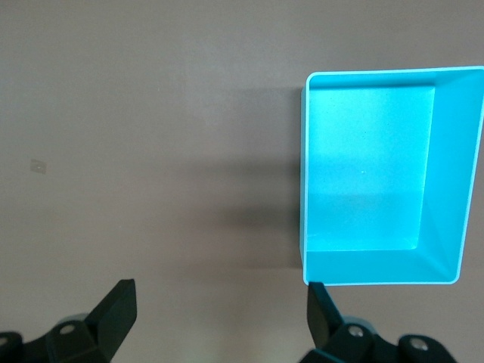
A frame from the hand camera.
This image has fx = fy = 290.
**Question:** sideways offset the blue box near (378,267) vs gripper
(Unit: millimeters)
**Answer:** 243 right

**Question:** Does the TCP fall short of the blue box near (378,267) after 200 mm along its heading? (Y/N)
**Answer:** Y

